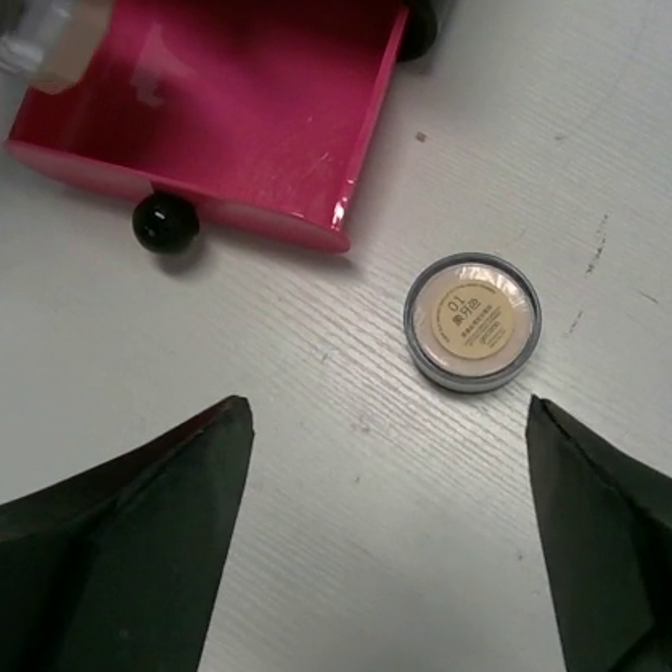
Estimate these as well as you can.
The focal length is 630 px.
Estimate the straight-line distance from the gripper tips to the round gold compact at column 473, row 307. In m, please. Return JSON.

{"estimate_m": 0.144}

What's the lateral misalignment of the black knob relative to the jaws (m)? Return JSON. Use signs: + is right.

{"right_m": -0.111}

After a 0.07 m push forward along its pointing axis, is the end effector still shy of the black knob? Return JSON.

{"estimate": true}

